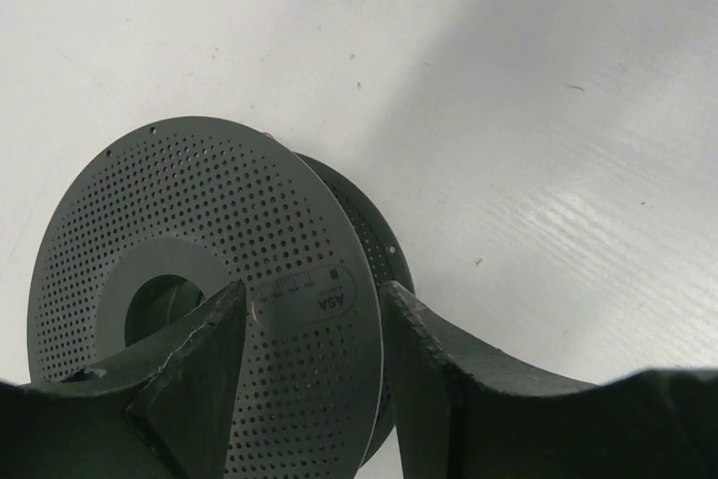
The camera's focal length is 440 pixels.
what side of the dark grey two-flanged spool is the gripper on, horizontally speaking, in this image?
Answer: right
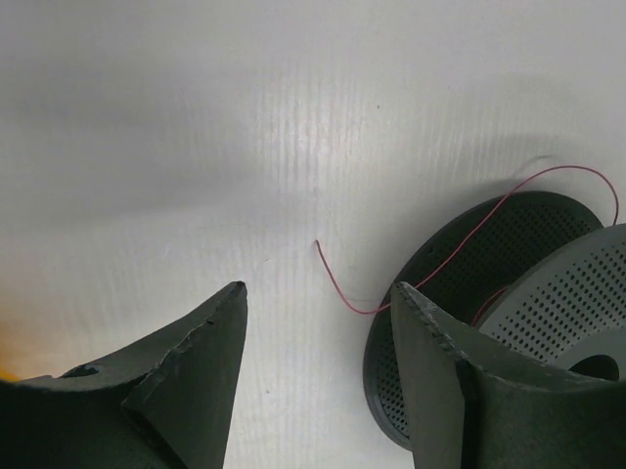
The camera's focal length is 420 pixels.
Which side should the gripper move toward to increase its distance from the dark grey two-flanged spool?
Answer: left
